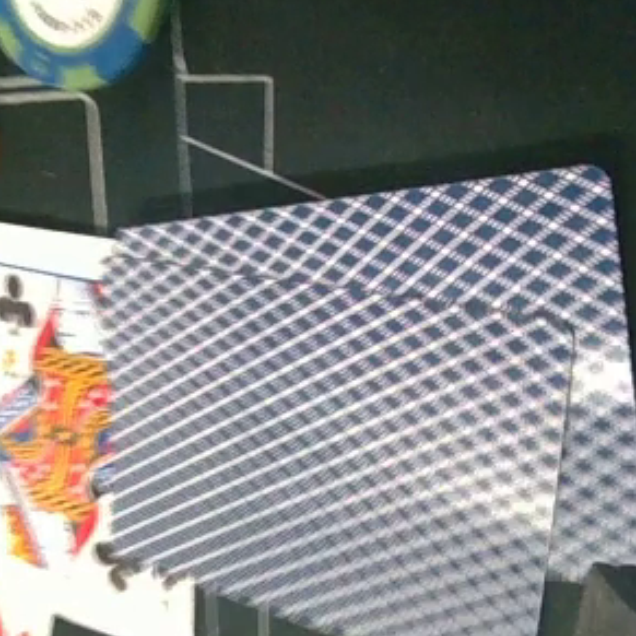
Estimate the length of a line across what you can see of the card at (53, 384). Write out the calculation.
Actual span ≈ 8.9 cm
Opposite edges: (17, 229), (112, 635)
Span in pixels = √((112 - 17)² + (635 - 229)²) = 417 px
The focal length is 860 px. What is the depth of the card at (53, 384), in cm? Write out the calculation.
Distance = focal length × actual span / span in pixels = 860 × 8.9 / 417 = 18.4 cm
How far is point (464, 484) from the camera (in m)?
0.135
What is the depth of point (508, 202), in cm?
12.2
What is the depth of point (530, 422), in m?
0.127
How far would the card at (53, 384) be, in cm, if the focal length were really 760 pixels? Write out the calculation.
Distance = focal length × actual span / span in pixels = 760 × 8.9 / 417 = 16.2 cm
